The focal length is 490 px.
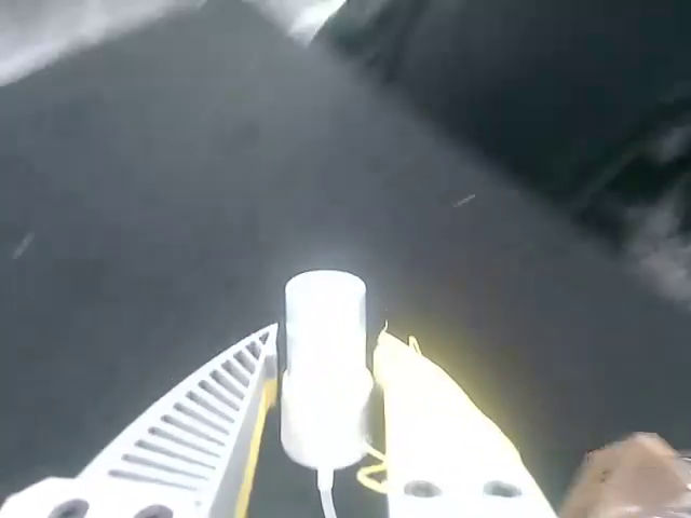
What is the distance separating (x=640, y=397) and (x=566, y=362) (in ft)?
0.204

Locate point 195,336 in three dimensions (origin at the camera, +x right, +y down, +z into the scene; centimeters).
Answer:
(-9.4, 5.7, 33.8)

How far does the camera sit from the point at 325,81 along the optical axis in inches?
20.53

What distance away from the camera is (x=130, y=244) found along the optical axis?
0.366 m

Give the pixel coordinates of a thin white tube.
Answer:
(322,492)

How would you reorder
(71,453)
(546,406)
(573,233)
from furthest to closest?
(573,233) → (546,406) → (71,453)

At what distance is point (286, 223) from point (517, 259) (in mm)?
206

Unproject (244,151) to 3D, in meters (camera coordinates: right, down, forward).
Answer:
(-0.080, -0.091, 0.441)

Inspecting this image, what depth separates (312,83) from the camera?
0.514 m

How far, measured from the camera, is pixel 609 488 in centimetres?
29.7

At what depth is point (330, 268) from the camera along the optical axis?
38.9cm

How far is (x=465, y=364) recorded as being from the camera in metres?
0.367

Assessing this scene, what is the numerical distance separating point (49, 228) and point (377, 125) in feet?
1.009

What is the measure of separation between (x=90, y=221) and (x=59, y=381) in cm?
12.3

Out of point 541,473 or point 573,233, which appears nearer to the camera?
point 541,473

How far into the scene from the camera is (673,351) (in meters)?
0.413

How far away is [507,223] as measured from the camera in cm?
45.7

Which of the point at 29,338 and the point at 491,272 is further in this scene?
the point at 491,272
